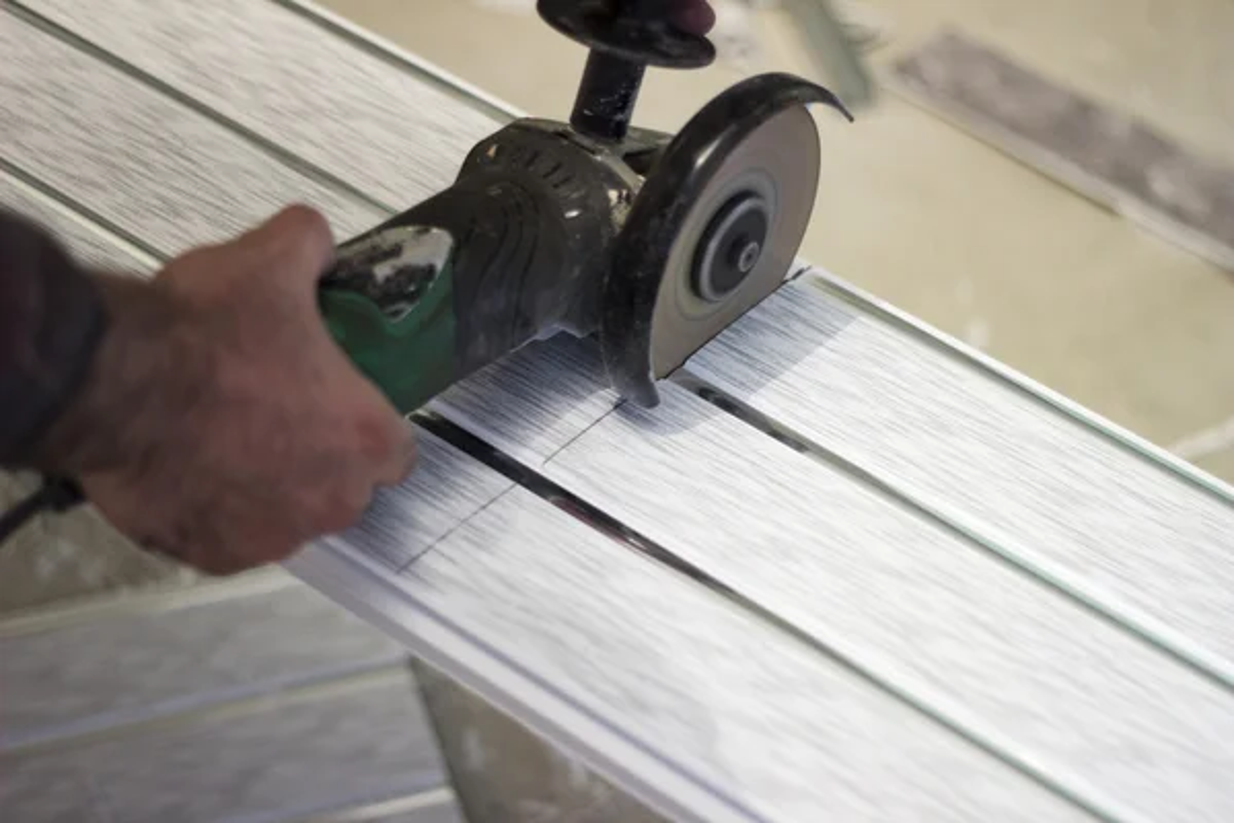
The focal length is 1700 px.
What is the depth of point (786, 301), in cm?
73.0
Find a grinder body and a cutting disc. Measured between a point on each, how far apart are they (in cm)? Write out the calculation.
Grinder body: pixel (484, 260), depth ≈ 58.9 cm
Cutting disc: pixel (712, 227), depth ≈ 62.1 cm
Gap across the image ≈ 8.2 cm
Depth gap = 62.1 - 58.9 = 3.2 cm
Distance = √(gap across the image² + depth gap²) = √(8.2² + 3.2²) = 8.8 cm
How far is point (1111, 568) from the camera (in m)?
0.65
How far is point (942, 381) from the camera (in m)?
0.71
